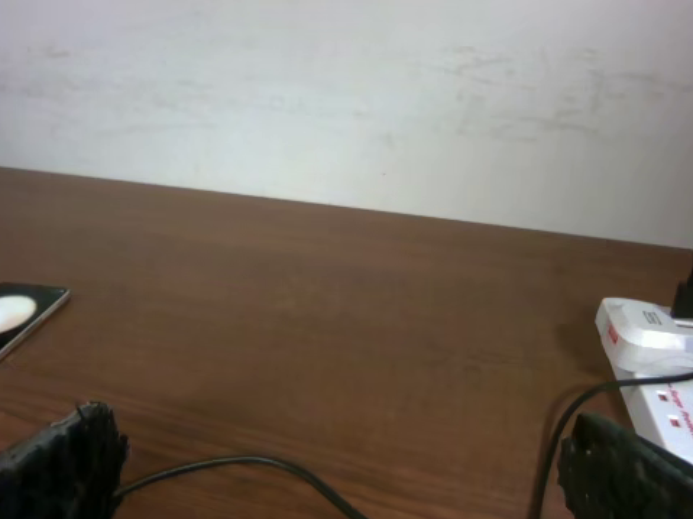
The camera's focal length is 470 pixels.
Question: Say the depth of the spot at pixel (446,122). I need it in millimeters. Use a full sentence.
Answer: The depth of the spot at pixel (446,122) is 562 mm.

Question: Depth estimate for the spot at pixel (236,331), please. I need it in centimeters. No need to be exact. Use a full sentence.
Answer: In camera coordinates, the spot at pixel (236,331) has a depth of 40 cm.

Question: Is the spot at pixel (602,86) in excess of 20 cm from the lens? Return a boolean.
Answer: true

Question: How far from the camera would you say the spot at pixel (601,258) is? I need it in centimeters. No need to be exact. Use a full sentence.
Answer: Along the camera's viewing axis, the spot at pixel (601,258) is 54 cm out.

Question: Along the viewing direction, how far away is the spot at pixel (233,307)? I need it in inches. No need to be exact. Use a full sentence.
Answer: In camera coordinates, the spot at pixel (233,307) has a depth of 17 in.

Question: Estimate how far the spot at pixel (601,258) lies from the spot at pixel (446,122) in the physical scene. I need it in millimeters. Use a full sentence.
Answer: Taking depth into account, the spot at pixel (446,122) and the spot at pixel (601,258) are 241 mm apart.

